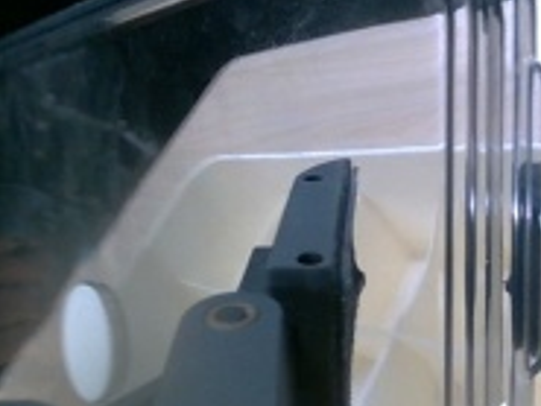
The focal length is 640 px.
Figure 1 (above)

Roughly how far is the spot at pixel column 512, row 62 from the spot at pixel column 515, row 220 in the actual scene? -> 0.024 m
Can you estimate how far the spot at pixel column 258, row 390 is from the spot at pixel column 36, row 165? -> 0.258 m
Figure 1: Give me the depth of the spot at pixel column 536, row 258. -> 0.085 m
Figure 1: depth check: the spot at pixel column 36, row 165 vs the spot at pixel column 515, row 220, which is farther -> The spot at pixel column 36, row 165
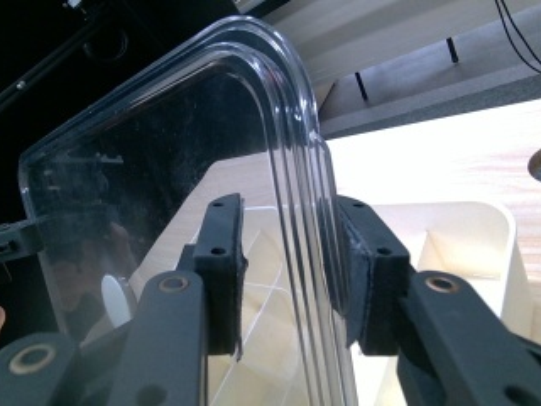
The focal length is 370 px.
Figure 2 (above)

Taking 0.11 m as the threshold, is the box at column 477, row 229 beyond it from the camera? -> Yes
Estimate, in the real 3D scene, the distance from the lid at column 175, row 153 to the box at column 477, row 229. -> 0.189 m
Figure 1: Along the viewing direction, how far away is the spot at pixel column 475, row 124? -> 0.091 m
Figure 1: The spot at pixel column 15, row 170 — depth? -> 0.302 m
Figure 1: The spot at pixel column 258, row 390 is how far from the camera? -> 0.057 m
